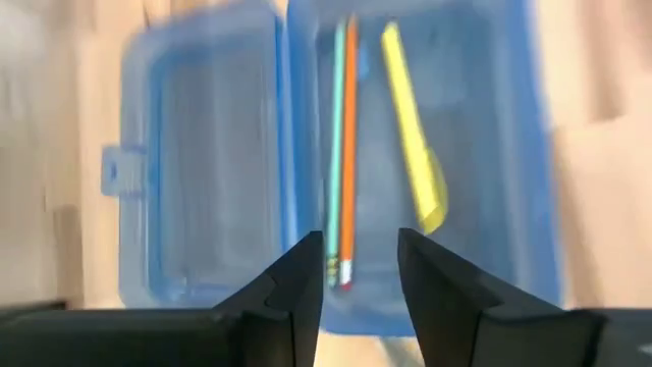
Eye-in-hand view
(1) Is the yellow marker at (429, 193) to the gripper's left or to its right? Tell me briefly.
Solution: My answer: right.
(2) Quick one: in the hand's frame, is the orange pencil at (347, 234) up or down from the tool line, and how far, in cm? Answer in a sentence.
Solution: It's 5cm down in the gripper's frame.
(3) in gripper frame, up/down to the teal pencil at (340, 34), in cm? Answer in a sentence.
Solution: You need 8cm up.
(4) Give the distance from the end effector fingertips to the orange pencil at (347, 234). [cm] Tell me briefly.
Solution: Roughly 11cm.
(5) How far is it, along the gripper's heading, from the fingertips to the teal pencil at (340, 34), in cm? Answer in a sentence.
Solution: It's 16cm.
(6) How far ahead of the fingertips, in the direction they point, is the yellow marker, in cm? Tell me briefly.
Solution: About 10cm, forward only.
